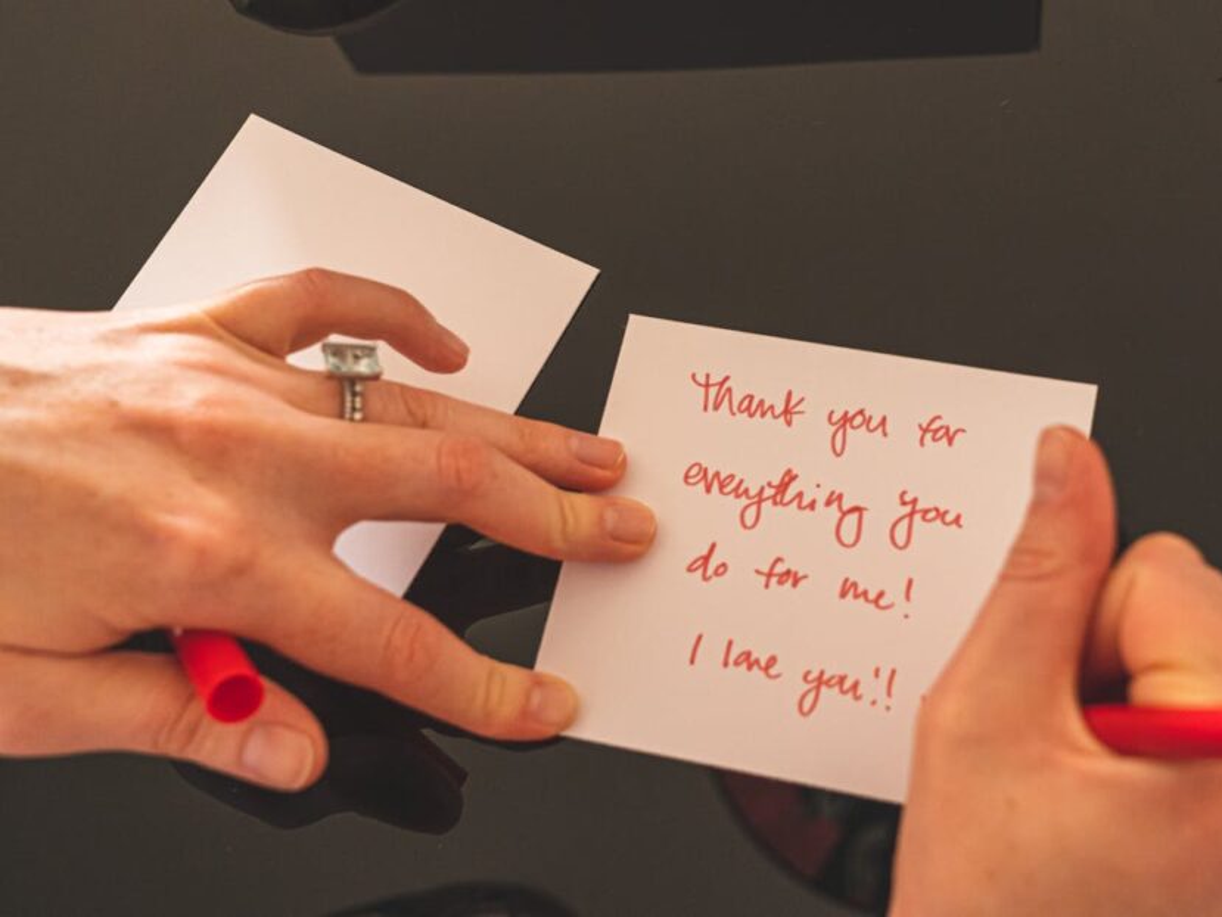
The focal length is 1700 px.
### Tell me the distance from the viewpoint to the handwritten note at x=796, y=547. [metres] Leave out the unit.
0.41

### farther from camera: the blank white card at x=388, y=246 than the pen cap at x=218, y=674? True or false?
true

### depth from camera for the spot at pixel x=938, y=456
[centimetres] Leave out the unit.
41

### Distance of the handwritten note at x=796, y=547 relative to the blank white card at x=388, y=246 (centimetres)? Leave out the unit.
14

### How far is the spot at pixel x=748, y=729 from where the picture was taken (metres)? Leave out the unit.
0.39

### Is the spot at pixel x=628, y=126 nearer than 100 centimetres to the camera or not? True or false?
true

